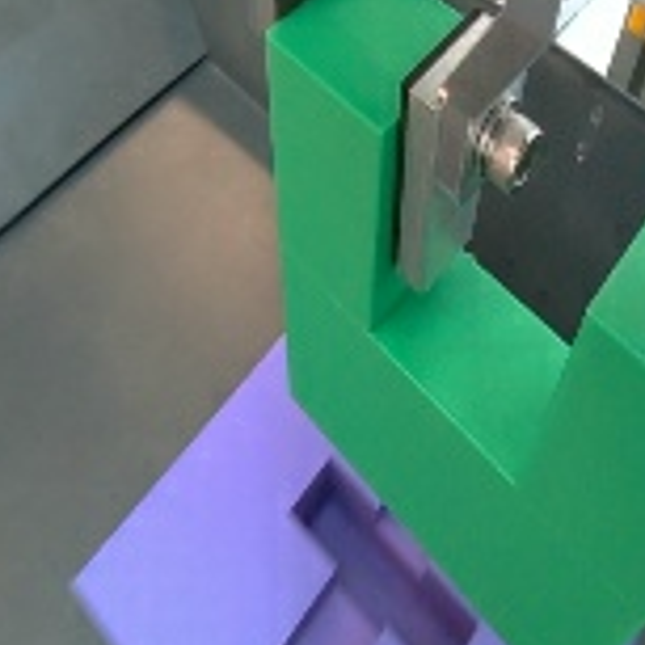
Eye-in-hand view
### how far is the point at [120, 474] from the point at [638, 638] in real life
32.6 cm

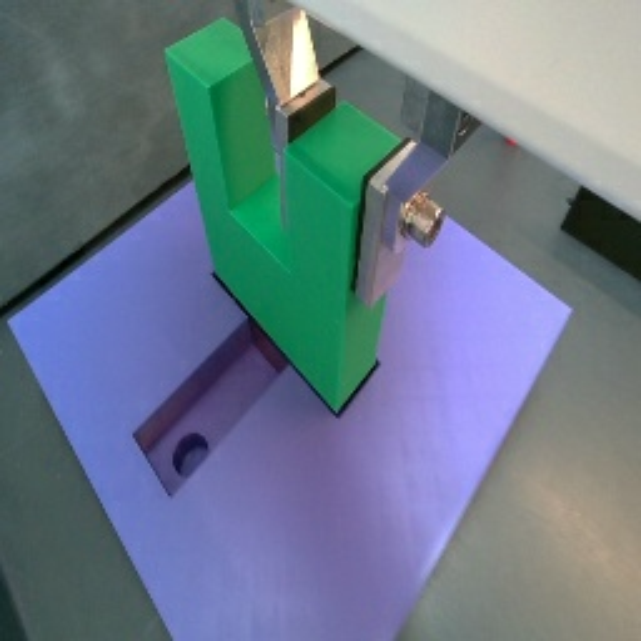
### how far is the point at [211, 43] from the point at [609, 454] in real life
28.0 cm

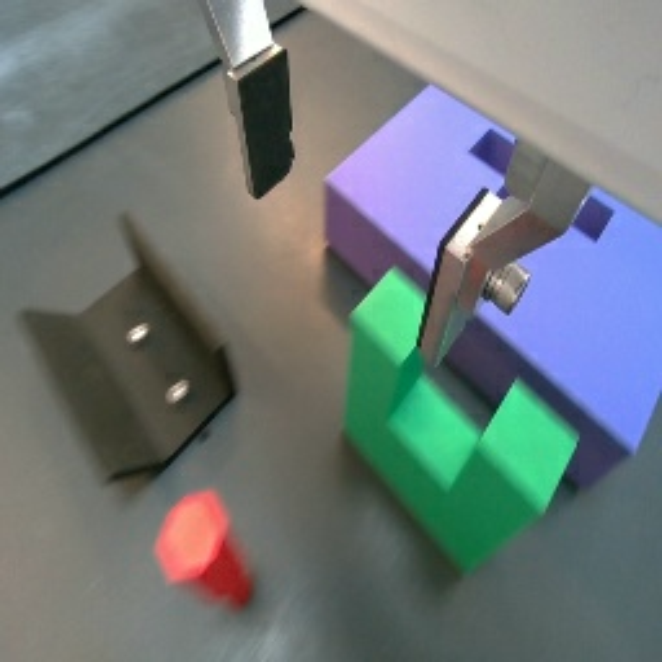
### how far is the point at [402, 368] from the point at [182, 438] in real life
15.4 cm

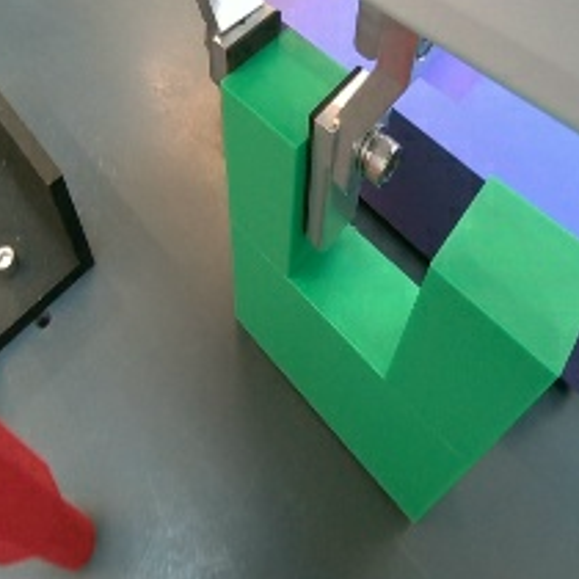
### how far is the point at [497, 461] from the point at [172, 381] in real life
14.2 cm

